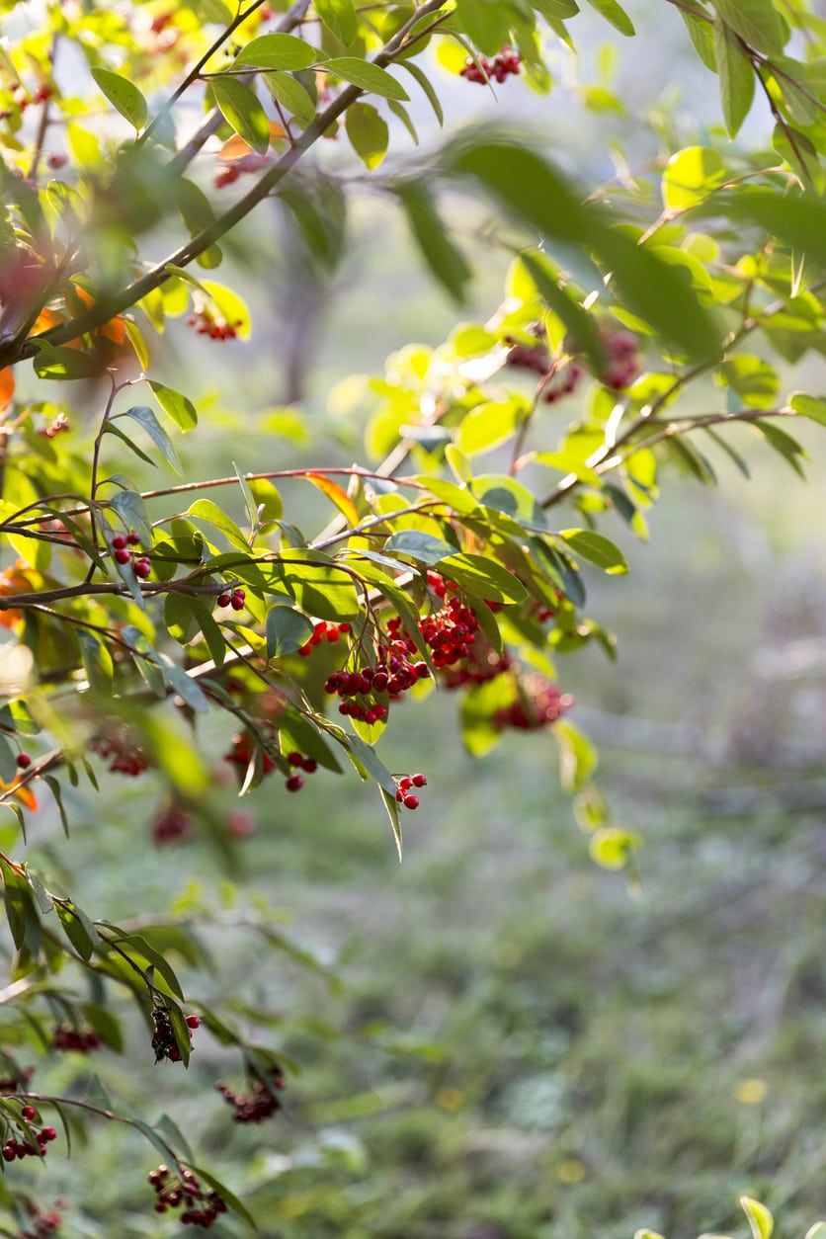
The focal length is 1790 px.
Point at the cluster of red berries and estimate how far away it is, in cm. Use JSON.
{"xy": [534, 705], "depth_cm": 106.0}
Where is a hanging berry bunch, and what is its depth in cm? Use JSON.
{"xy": [185, 1197], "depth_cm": 85.6}
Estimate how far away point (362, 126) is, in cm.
82.4
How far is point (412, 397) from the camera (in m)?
1.078
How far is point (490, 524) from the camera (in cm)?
80.9
